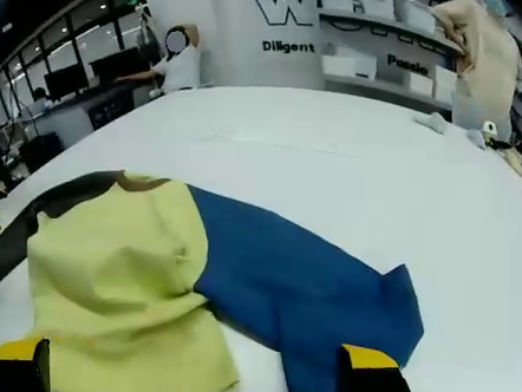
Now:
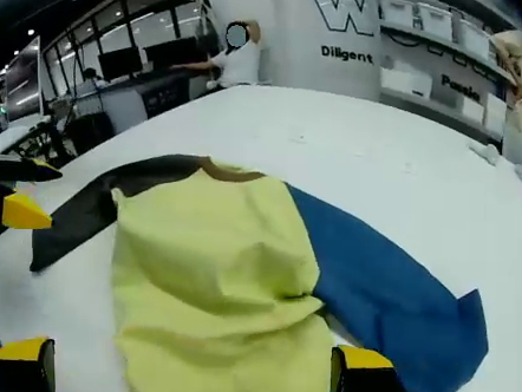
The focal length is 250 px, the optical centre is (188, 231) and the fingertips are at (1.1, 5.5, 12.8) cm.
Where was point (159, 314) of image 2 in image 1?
[58, 319]
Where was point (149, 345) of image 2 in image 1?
[59, 346]
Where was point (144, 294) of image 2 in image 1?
[53, 303]
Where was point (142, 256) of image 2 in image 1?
[45, 271]
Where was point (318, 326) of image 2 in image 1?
[205, 320]
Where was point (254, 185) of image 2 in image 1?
[158, 192]
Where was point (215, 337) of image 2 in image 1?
[97, 335]
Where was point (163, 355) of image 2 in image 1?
[67, 354]
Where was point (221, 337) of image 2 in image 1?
[102, 334]
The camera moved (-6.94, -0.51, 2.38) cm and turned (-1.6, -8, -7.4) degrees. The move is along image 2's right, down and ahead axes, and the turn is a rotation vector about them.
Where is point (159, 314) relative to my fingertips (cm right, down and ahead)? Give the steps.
Match in image 1: (58, 319)
Lens distortion: too large to triangulate
Depth ≈ 17.6 cm
Right of the camera ≈ -2.1 cm
Down from the camera ≈ 6.1 cm
Offset = (right, down, depth) − fingertips = (-2.1, 6.1, 17.6) − (1.1, 5.5, 12.8) = (-3.2, 0.6, 4.8) cm
Between the fingers? no
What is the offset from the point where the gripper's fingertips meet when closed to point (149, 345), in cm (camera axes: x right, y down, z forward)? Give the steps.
Match in image 1: (59, 346)
Lens distortion: too large to triangulate
Depth ≈ 16.4 cm
Right of the camera ≈ -2.8 cm
Down from the camera ≈ 8.2 cm
Offset = (right, down, depth) − fingertips = (-2.8, 8.2, 16.4) − (1.1, 5.5, 12.8) = (-3.9, 2.7, 3.6) cm
Between the fingers? no
